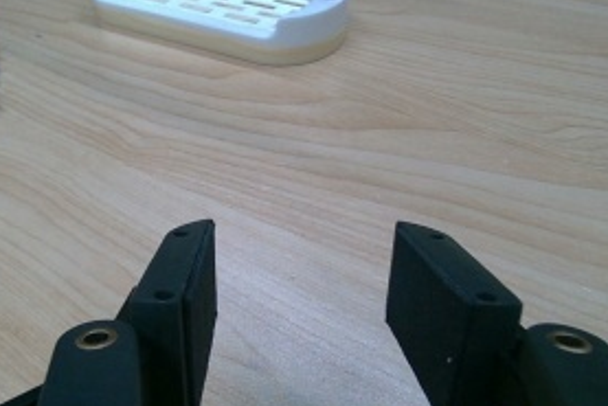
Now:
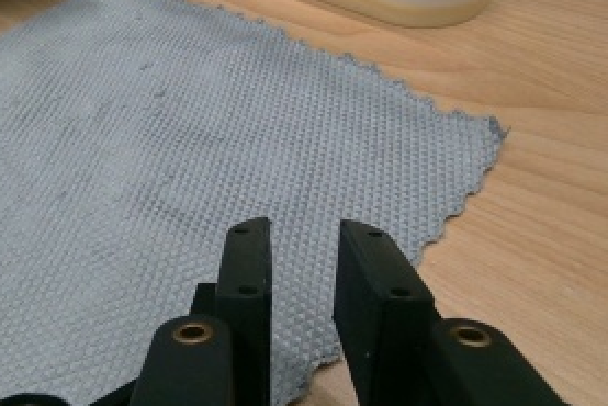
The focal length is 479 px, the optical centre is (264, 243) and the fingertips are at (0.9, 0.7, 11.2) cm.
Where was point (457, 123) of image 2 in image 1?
[315, 148]
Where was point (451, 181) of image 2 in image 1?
[308, 199]
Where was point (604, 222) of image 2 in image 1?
[438, 223]
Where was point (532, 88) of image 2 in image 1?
[381, 112]
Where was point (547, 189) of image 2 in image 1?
[392, 199]
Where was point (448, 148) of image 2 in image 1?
[306, 170]
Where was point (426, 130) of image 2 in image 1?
[289, 156]
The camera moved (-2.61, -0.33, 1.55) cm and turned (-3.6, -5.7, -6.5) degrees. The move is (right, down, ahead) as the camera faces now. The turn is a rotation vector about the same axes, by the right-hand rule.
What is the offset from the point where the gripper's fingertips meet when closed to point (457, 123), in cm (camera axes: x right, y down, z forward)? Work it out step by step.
Match in image 1: (315, 148)
Lens distortion: small
Without the rotation = (315, 148) rotated by (3.6, 5.7, 6.5) degrees = (377, 124)
Disparity in x = 377 − 457 = -80 px
Pixels from centre = 377 − 264 = 113 px
Depth = (focal length × move right − pixels from centre × move ahead) ÷ disparity = (479 × (-2.61) − 113 × 1.55) ÷ (-80) = (-1250.19 − 175.15) ÷ (-80) = -1425.34 ÷ (-80) = 17.8 cm
Right of the camera = (x − centre x) × depth ÷ focal length = (457 − 264) × 17.8 ÷ 479 = 7.2 cm
Down from the camera = (y − centre y) × depth ÷ focal length = (123 − 243) × 17.8 ÷ 479 = -4.5 cm
From the fingertips = (right, down, depth) − fingertips = (7.2, -4.5, 17.8) − (0.9, 0.7, 11.2) = (6.3, -5.2, 6.6) cm
Between the fingers? no
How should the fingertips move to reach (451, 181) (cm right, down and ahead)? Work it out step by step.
Match in image 1: (308, 199)
Lens distortion: small
Without the rotation = (308, 199) rotated by (3.6, 5.7, 6.5) degrees = (364, 176)
Disparity in x = 364 − 451 = -87 px
Pixels from centre = 364 − 264 = 100 px
Depth = (focal length × move right − pixels from centre × move ahead) ÷ disparity = (479 × (-2.61) − 100 × 1.55) ÷ (-87) = (-1250.19 − 155) ÷ (-87) = -1405.19 ÷ (-87) = 16.2 cm
Right of the camera = (x − centre x) × depth ÷ focal length = (451 − 264) × 16.2 ÷ 479 = 6.3 cm
Down from the camera = (y − centre y) × depth ÷ focal length = (181 − 243) × 16.2 ÷ 479 = -2.1 cm
From the fingertips = (right, down, depth) − fingertips = (6.3, -2.1, 16.2) − (0.9, 0.7, 11.2) = (5.4, -2.8, 5.0) cm
Between the fingers? no
